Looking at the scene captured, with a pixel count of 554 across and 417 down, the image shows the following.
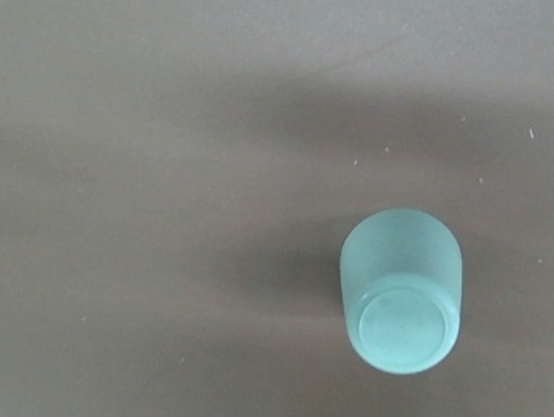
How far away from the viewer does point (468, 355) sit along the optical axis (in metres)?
0.38

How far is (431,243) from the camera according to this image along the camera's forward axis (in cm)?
33.2

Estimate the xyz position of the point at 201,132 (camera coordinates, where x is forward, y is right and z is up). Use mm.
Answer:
(370, -44, 45)

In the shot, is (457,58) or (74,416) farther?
(74,416)

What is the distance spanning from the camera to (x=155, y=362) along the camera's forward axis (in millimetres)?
423

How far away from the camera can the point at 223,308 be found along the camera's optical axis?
1.320 ft

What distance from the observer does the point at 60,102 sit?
1.248 feet

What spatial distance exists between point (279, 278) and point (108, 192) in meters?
0.12

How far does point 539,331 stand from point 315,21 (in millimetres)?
237

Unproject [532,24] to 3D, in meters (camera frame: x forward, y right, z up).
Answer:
(0.318, 0.140, 0.102)

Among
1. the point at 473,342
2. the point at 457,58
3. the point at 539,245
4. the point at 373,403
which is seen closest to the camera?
the point at 457,58

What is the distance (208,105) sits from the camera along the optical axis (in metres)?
0.36

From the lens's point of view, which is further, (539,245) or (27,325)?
(27,325)

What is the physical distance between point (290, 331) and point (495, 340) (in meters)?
0.13

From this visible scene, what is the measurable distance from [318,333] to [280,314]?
0.091 feet

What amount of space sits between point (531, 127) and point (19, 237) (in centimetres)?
32.5

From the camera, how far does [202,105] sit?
365 millimetres

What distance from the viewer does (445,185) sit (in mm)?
353

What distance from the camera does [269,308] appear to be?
39.7 cm

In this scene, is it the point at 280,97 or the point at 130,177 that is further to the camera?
the point at 130,177

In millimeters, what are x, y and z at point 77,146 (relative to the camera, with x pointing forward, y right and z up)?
(387, -118, 37)

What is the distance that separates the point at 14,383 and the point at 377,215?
0.28 m

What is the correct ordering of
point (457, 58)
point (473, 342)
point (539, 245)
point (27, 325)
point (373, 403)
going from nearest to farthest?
point (457, 58) < point (539, 245) < point (473, 342) < point (373, 403) < point (27, 325)
